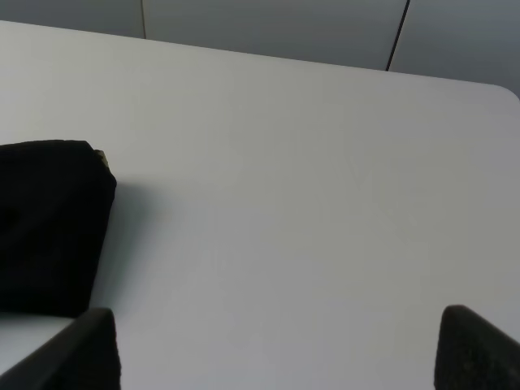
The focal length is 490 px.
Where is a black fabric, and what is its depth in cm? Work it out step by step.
Position in the image: (57, 183)
Edges: (58, 140), (58, 315)
Apparent span = 315 - 140 = 175 px
True span: about 13.9 cm
Depth = focal length * true span / apparent span = 490 * 13.9 / 175 = 38.9 cm
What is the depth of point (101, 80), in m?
0.581
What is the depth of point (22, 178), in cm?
38.9
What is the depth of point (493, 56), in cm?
70.9
